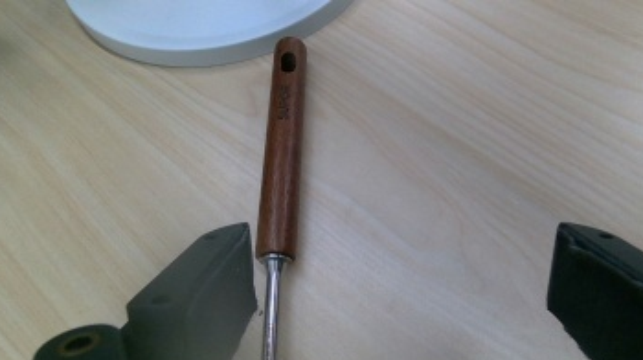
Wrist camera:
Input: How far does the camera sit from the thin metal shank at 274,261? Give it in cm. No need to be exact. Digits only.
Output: 16
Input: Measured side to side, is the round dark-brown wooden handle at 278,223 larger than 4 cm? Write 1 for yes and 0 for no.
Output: 0
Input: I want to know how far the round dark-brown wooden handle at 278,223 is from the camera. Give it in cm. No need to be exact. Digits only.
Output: 17
